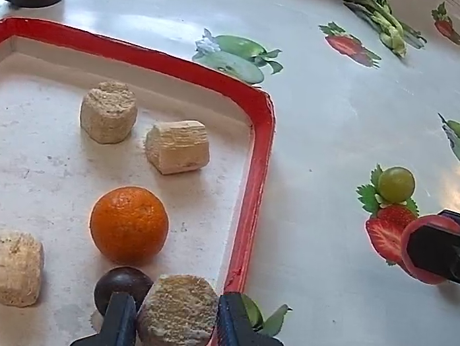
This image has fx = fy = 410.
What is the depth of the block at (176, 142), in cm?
23.0
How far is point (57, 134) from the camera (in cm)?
23.8
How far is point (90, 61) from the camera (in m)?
0.276
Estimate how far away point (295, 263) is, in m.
0.218
